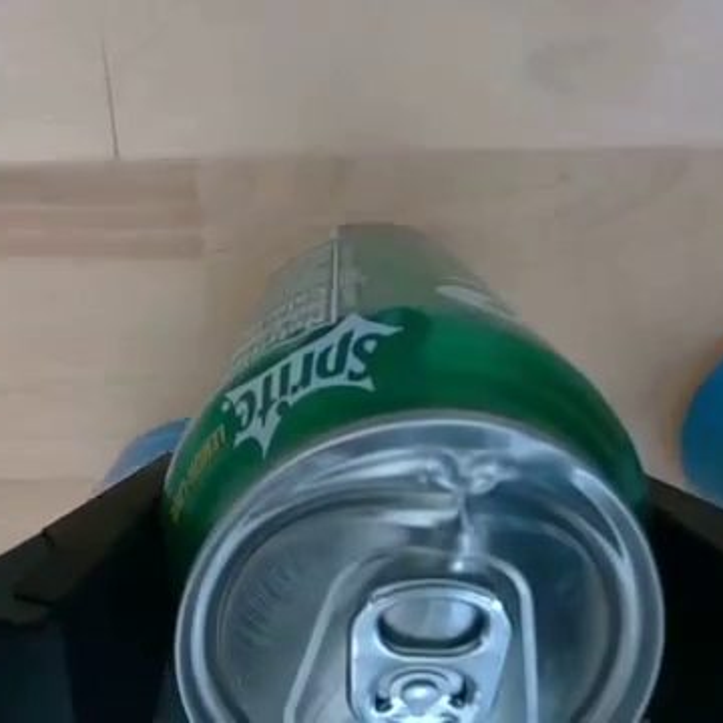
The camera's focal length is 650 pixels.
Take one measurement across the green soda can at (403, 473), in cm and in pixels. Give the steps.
Real size: about 6.0 cm
Edge pixels: (169, 473), (641, 473)
Size in the image = 641 - 169 = 472 px
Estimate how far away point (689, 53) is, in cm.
17.2
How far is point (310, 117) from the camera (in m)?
0.176
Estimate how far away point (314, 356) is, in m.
0.082
